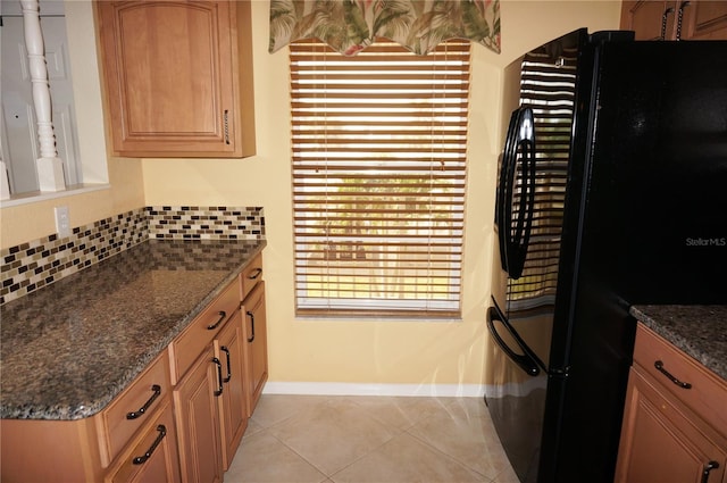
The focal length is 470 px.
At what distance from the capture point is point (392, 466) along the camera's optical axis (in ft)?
6.96

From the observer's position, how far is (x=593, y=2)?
7.34ft

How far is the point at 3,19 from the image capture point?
221 cm

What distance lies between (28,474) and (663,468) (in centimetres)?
171

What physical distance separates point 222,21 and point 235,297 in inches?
46.2

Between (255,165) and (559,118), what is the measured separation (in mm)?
1525

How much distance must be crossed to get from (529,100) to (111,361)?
1621 millimetres

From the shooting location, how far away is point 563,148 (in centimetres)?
154

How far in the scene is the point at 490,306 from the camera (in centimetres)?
253

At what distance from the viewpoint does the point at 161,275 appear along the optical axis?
1.82 meters

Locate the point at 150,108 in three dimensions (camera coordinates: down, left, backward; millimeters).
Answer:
(-587, 940, -2066)

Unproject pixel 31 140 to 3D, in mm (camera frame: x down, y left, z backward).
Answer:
(-502, 1649, -2324)

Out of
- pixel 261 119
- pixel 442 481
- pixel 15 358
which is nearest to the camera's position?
pixel 15 358

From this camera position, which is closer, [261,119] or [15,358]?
[15,358]

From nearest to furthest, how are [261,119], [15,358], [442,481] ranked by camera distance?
1. [15,358]
2. [442,481]
3. [261,119]

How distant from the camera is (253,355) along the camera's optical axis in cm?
232

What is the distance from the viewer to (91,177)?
7.04ft

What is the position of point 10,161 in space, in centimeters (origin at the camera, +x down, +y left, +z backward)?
(-39, 175, -232)

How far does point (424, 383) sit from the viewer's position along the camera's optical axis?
8.77 ft

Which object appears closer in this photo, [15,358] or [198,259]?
[15,358]

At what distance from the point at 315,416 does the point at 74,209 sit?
152 centimetres

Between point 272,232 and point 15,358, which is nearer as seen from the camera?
point 15,358

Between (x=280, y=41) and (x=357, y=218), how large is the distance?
95 cm
